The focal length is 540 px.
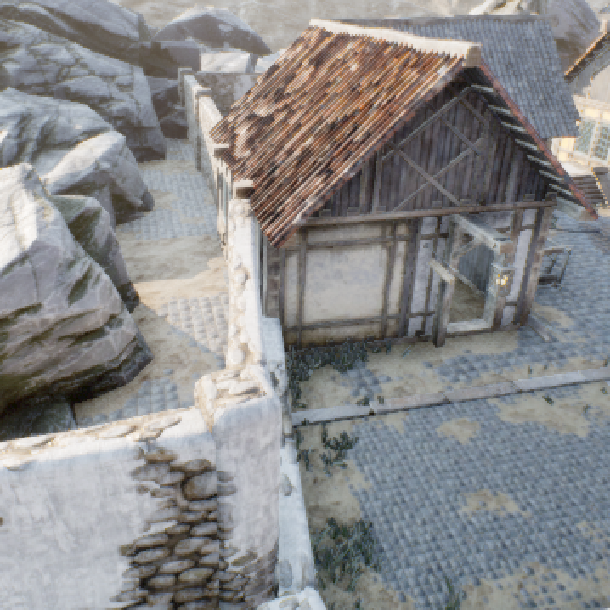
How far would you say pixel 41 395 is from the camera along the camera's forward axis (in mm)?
9249

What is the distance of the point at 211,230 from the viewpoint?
53.6ft

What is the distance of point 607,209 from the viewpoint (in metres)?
19.2

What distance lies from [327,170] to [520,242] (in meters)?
4.77

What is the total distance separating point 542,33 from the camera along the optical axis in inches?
640

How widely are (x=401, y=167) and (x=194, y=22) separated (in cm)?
2864

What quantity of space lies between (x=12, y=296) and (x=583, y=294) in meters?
12.8

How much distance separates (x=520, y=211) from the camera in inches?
435

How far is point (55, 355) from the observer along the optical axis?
8.97m

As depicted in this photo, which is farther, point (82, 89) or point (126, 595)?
point (82, 89)

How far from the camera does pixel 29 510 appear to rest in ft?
16.8

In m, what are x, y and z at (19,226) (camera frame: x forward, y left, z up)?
(9.00, 5.04, 1.38)

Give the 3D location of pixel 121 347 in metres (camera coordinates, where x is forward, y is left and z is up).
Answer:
(9.90, 3.38, -0.72)

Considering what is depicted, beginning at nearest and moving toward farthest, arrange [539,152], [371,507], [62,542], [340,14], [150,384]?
[62,542]
[371,507]
[539,152]
[150,384]
[340,14]

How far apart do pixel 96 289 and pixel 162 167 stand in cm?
1376

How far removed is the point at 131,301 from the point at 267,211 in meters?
4.56

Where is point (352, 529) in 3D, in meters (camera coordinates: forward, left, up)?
(8.23, -0.59, -2.97)

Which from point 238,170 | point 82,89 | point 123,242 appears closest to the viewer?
point 238,170

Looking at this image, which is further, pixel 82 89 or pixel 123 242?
pixel 82 89

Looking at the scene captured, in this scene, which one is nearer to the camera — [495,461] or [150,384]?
[495,461]

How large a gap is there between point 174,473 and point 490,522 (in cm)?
511

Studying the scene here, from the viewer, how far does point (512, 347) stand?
12106 millimetres

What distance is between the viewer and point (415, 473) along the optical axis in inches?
360
